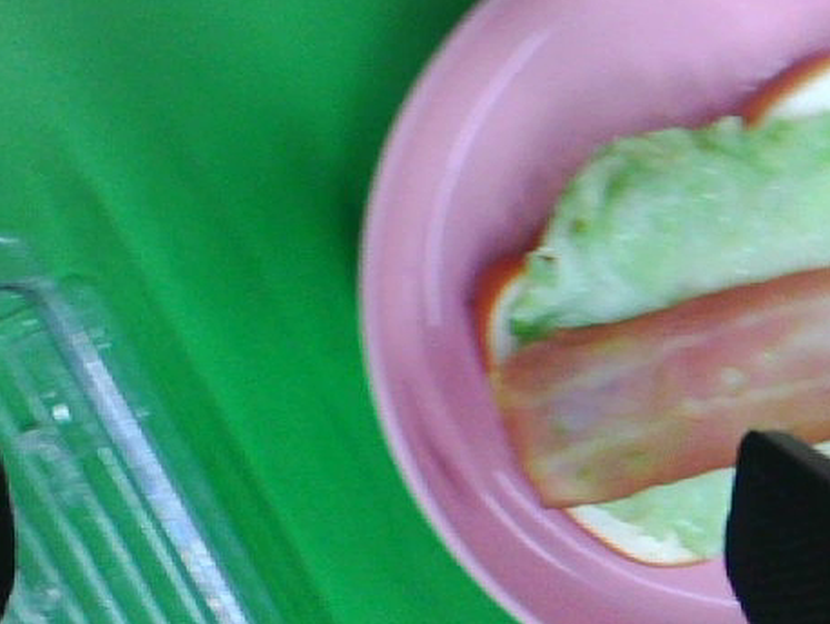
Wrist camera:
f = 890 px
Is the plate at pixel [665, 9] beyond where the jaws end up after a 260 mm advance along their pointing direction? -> No.
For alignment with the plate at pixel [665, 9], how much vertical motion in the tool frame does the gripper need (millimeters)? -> up by 51
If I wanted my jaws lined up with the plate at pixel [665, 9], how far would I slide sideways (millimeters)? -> right by 80
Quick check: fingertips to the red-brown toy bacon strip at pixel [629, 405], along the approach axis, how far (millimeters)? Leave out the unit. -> 100
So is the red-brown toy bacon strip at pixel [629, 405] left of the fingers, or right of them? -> right
